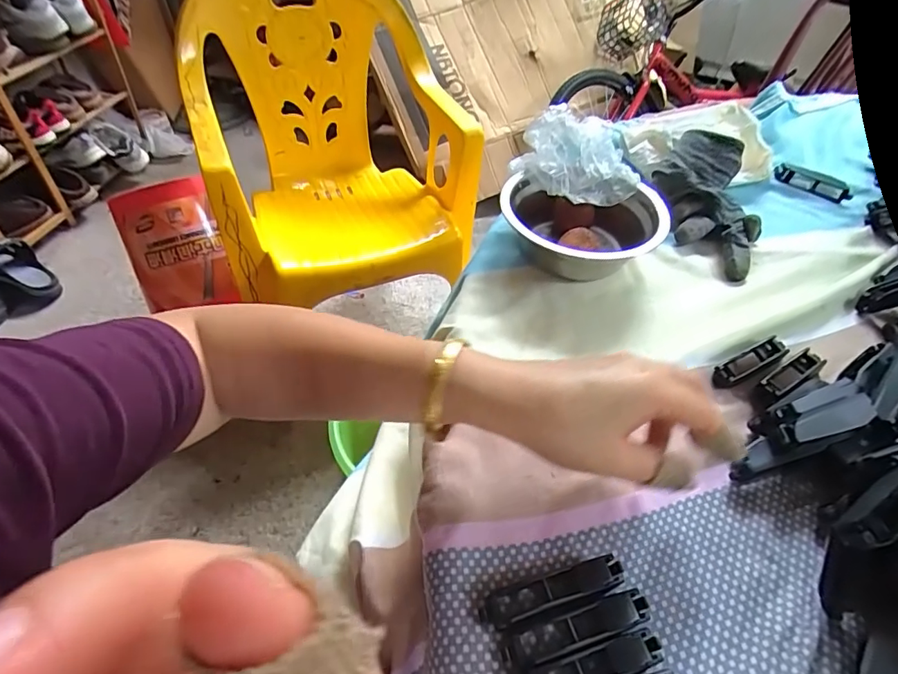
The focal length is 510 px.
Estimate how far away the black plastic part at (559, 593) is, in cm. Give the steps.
Edges: (479, 617), (621, 566)
Actual span ≈ 7.7 cm
Span in pixels = √((621 − 479)² + (617 − 566)²) = 151 px
Distance from the camera = focal length × actual span / span in pixels = 510 × 7.7 / 151 = 26.0 cm
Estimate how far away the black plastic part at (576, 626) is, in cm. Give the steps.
Edges: (506, 662), (648, 604)
Actual span ≈ 7.6 cm
Span in pixels = √((648 − 506)² + (662 − 604)²) = 153 px
Distance from the camera = focal length × actual span / span in pixels = 510 × 7.6 / 153 = 25.3 cm
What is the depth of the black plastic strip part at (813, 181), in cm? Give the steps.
Edges: (774, 167), (852, 196)
Actual span ≈ 8.7 cm
Span in pixels = √((852 − 774)² + (196 − 167)²) = 83 px
Distance from the camera = focal length × actual span / span in pixels = 510 × 8.7 / 83 = 53.5 cm
